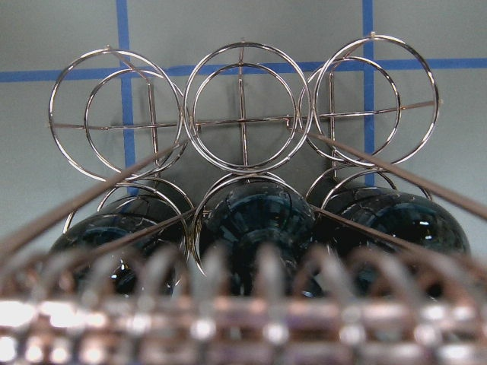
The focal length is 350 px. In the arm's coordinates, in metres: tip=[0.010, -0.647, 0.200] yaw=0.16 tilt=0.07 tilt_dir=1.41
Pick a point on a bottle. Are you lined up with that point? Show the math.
Bottle: pixel (261, 212)
Where the gripper would land: (253, 235)
Offset right in the image ≈ -0.002 m
Offset up in the image ≈ 0.042 m
Image right, in the arm's axes = (cos(yaw), sin(yaw)) = (cos(0.16), sin(0.16)) = (0.987, 0.159)
Image up, in the arm's axes = (-sin(yaw), cos(yaw)) = (-0.159, 0.987)
Move = offset right × image right + offset up × image up = -0.002 × (0.987, 0.159) + 0.042 × (-0.159, 0.987) = (-0.009, 0.041) m
Goal = tip + move = (0.010, -0.647) + (-0.009, 0.041) = (0.001, -0.606) m
Distance to move = √((-0.009)² + 0.041²) = 0.042 m
Lined up (within 0.02 m)? 0.042 ≥ 0.02, so no
